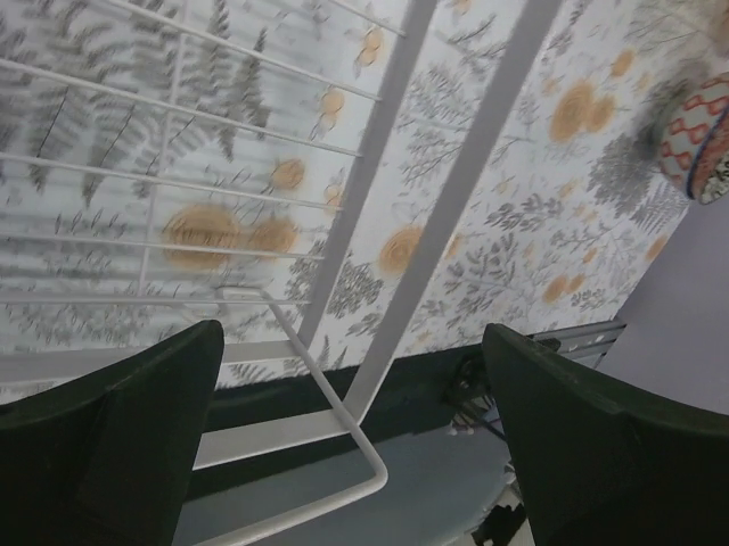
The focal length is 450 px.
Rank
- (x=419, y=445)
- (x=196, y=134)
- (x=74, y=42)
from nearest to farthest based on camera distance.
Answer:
(x=74, y=42) < (x=196, y=134) < (x=419, y=445)

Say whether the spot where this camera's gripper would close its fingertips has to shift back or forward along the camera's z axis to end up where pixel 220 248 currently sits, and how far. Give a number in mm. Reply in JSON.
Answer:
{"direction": "forward", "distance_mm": 93}

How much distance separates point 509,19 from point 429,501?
0.652 m

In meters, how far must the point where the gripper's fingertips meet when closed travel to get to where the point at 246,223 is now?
0.120

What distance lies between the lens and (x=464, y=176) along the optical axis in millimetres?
161

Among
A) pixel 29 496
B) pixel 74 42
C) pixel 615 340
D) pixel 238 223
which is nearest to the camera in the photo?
pixel 29 496

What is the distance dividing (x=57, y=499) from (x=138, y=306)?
0.182 m

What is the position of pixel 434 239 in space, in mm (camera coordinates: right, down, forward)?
(30, -14, 171)

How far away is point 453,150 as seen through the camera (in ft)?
0.975

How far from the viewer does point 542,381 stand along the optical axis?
0.102 metres

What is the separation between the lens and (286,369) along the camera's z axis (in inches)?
12.93

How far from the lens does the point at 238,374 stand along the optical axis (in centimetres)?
30.5

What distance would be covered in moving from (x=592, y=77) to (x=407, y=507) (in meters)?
0.586

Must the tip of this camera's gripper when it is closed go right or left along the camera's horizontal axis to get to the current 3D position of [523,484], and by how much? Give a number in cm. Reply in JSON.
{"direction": "right", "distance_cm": 4.4}

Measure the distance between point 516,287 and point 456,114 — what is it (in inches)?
8.87

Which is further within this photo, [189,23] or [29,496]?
[189,23]

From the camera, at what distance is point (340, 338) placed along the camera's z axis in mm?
342

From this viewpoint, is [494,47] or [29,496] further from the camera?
[494,47]

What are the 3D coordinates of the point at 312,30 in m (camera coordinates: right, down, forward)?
(-0.020, -0.114, 0.205)

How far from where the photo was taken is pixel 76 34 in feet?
0.530

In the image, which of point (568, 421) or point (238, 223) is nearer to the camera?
point (568, 421)

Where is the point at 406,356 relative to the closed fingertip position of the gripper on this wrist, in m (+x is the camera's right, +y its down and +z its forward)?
(0.047, 0.055, 0.258)

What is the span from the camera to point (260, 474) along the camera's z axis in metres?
0.389

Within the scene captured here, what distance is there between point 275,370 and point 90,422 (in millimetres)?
249

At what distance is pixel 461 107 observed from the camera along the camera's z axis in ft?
0.917

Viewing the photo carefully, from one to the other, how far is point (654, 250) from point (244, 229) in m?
0.589

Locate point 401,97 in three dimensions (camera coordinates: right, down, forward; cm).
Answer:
(2.6, -10.2, 25.1)
